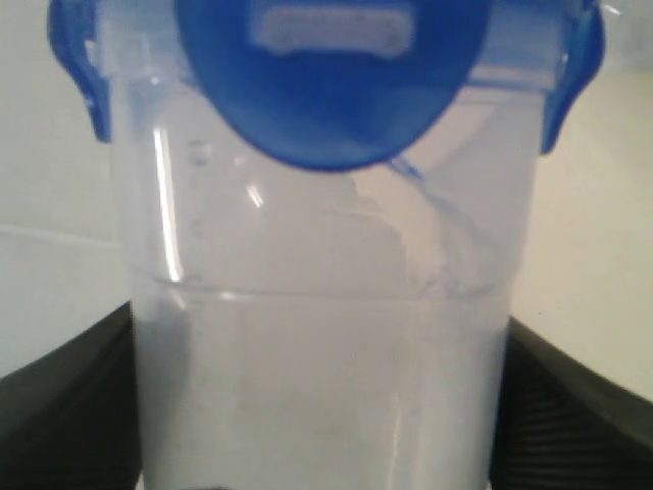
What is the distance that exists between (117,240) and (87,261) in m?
0.029

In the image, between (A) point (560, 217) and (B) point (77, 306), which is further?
(B) point (77, 306)

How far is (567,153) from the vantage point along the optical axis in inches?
8.91

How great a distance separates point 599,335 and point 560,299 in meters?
0.031

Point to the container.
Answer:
[317, 338]

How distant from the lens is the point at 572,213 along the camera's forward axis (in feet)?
0.838

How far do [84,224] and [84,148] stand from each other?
0.069 m

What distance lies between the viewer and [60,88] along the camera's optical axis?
45.9cm

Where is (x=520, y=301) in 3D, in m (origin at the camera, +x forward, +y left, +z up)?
(0.387, -0.150, -0.061)

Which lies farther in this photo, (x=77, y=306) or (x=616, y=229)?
(x=77, y=306)

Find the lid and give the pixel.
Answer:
(327,92)

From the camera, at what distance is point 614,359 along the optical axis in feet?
1.100

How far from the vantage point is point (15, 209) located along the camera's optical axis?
428 mm

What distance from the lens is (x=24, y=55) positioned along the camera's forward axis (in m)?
0.465

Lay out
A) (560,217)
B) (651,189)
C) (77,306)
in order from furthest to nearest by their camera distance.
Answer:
(77,306), (560,217), (651,189)

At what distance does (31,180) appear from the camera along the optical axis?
436 millimetres

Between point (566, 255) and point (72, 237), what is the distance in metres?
0.375

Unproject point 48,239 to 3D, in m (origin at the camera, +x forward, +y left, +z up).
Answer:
(0.423, 0.231, -0.014)

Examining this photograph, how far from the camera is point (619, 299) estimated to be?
0.279m
